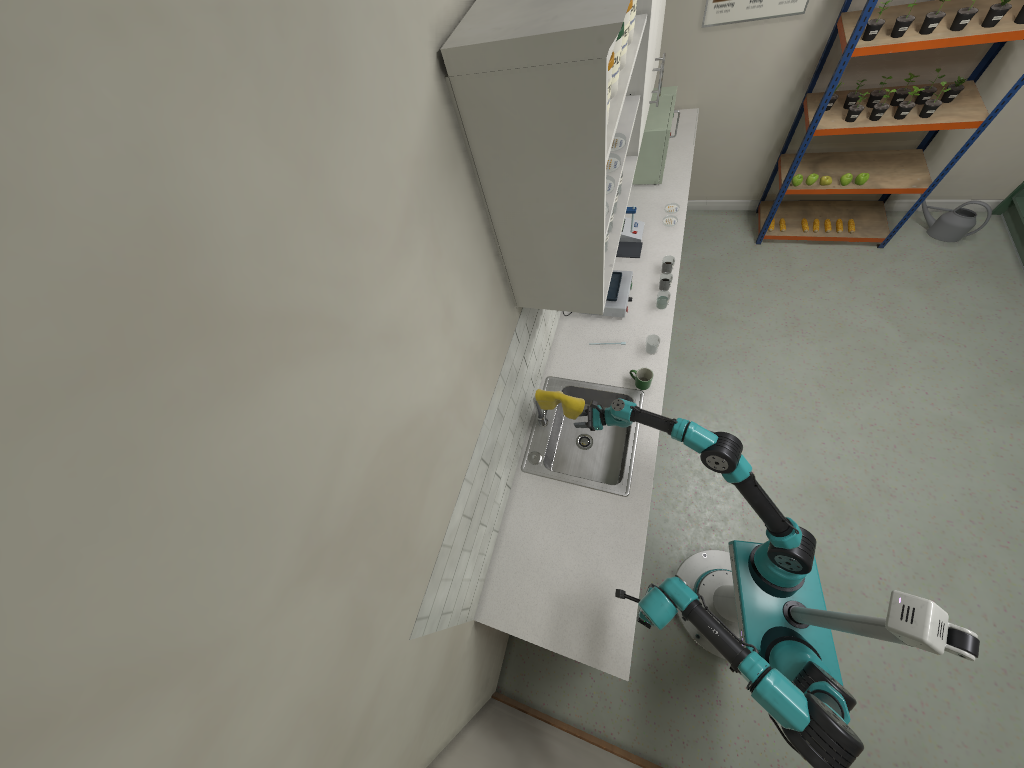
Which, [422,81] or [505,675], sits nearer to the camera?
[422,81]

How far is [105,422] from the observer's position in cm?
34.3

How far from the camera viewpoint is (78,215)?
12.06 inches

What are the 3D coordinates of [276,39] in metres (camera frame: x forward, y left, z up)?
(0.432, 0.281, 0.412)

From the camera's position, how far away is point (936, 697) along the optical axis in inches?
68.36

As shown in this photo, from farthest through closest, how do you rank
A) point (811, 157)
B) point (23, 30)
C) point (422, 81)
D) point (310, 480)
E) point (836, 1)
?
1. point (811, 157)
2. point (836, 1)
3. point (422, 81)
4. point (310, 480)
5. point (23, 30)

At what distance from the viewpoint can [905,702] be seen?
5.740 feet

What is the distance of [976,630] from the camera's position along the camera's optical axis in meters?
1.813

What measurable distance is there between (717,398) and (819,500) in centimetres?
83.3

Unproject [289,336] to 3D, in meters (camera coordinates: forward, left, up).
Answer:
(0.509, 0.313, 0.067)

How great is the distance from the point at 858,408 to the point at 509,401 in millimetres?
2494

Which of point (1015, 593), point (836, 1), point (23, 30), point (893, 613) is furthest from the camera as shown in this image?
point (836, 1)

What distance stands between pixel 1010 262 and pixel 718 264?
1924 mm

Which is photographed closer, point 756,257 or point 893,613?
point 893,613

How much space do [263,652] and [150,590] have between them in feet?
0.780

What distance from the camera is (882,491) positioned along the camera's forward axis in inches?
85.17

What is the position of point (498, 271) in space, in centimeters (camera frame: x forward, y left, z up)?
(117.2, 4.4, 36.5)

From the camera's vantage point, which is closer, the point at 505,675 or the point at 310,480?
the point at 310,480

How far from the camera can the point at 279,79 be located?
44.2 cm

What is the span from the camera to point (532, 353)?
170.2 centimetres

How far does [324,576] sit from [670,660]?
7.129 feet

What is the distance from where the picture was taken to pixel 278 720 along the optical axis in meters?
0.599

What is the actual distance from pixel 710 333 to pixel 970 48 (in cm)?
214.2
